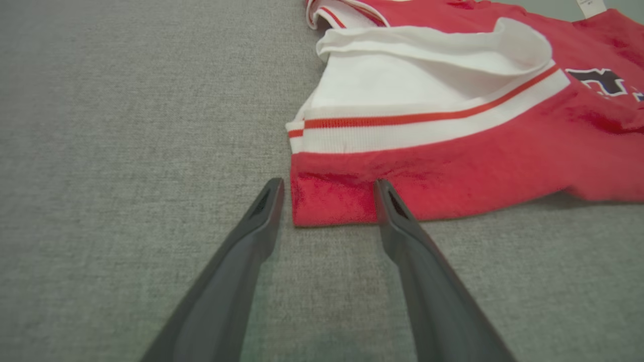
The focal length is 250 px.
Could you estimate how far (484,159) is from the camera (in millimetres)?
115

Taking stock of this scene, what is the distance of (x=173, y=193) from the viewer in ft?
0.333

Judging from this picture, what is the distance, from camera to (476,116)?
0.396 feet

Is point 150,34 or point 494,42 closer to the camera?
point 494,42

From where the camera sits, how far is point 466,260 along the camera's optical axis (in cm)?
9.9

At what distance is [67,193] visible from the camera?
97 mm

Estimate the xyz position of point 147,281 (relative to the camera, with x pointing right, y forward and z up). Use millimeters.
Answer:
(-62, 84, -38)

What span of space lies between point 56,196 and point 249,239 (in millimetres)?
91

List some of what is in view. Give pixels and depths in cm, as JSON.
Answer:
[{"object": "white sleeve", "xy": [402, 85], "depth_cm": 12.1}]

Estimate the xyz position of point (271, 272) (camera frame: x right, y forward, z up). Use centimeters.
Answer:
(-1.9, 9.0, -3.7)

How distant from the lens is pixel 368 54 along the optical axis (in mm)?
133

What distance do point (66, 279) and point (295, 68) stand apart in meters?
0.147

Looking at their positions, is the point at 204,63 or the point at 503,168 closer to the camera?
the point at 503,168

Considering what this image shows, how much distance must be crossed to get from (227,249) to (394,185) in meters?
0.072

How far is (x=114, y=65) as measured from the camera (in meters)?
0.144

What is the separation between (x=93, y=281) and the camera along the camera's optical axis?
8.2 centimetres

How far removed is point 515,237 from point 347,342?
0.283ft

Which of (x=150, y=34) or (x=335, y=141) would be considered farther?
(x=150, y=34)
